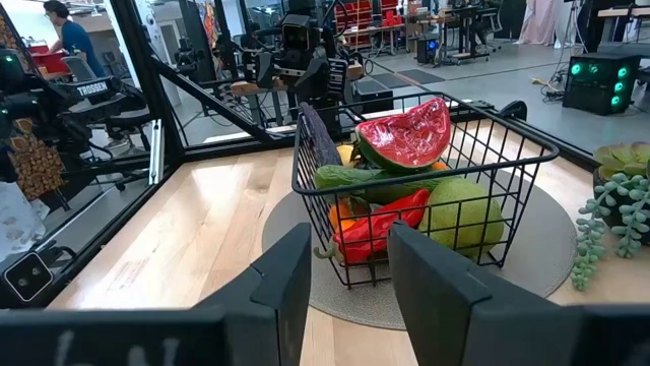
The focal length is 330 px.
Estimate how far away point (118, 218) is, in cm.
55.1
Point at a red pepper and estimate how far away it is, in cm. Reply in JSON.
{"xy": [381, 226], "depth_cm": 33.3}
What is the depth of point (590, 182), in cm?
45.1
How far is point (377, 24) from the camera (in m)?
4.72
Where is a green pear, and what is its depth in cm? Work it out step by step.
Pixel: (462, 212)
Edges: (429, 199), (502, 234)
Apparent size = sqrt((502 - 429)^2 + (234 - 199)^2) = 81 px
Actual size: about 7.7 cm
Distance = focal length * actual size / apparent size = 330 * 7.7 / 81 = 31.4 cm
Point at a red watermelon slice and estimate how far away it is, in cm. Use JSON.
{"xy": [407, 132], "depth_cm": 38.2}
